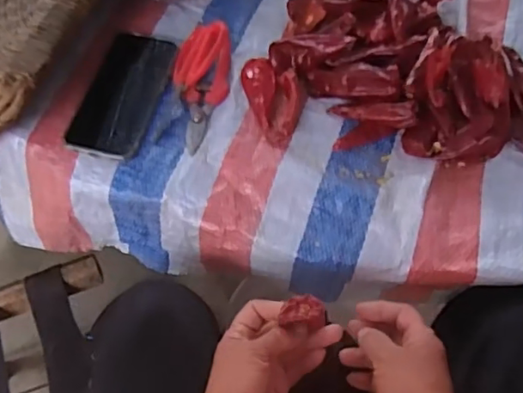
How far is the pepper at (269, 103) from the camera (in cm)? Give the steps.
Edges: (247, 61), (287, 144)
True size ~ 9.9 cm
Size in pixels = sqrt((287 - 247)**2 + (144 - 61)**2) = 92 px
Focal length ~ 560 px
Distance from the camera = focal length * true size / size in pixels = 560 * 9.9 / 92 = 60.3 cm
